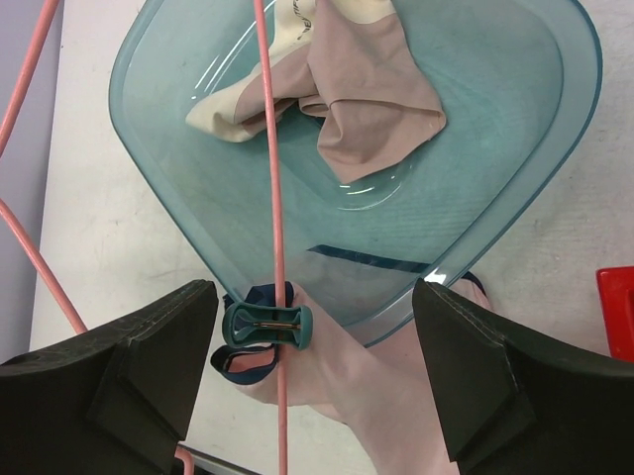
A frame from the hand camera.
Distance from the fingertips to the small teal clothespin located at <267, 327>: 3 cm.
